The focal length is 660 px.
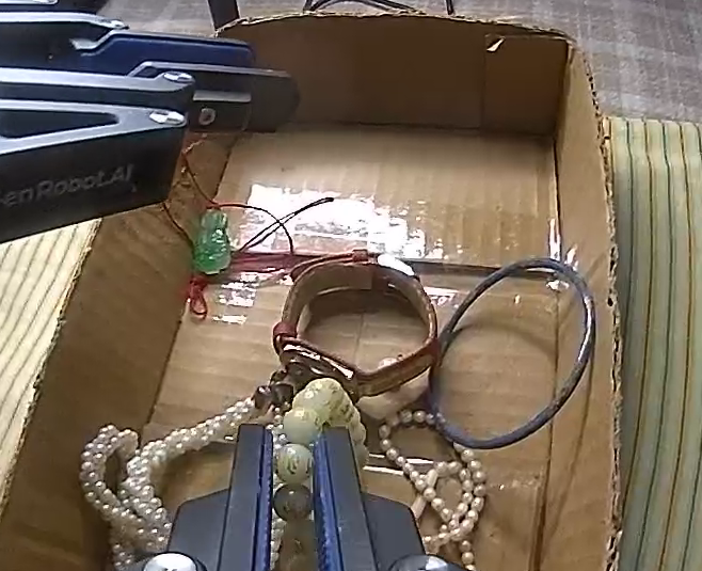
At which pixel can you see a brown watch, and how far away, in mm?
[362,319], 263 mm

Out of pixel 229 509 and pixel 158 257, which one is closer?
pixel 229 509

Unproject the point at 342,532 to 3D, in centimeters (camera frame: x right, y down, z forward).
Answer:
(-0.1, 3.5, 9.0)

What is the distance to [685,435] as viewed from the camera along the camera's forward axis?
0.22 metres

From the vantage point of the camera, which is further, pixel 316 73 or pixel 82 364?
pixel 316 73

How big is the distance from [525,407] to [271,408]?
9.5 centimetres

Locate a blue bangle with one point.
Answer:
[532, 362]

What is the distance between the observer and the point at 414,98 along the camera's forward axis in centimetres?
29.6

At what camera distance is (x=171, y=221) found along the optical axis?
27.1cm

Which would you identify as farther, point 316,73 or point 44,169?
point 316,73

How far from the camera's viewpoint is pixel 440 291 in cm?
26.2

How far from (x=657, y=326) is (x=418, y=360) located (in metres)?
0.10

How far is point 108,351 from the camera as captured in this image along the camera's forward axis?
0.756 ft

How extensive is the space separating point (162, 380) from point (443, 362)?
11.4 cm

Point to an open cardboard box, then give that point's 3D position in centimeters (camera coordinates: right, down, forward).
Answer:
(586,212), at (8.6, -2.6, 22.8)

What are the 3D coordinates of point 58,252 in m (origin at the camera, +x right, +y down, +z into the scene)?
(-0.147, -0.016, 0.308)

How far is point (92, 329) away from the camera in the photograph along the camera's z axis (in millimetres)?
223

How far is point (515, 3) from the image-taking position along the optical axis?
0.36 m

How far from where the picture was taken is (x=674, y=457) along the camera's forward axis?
0.22 m

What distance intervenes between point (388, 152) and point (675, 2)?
0.22m
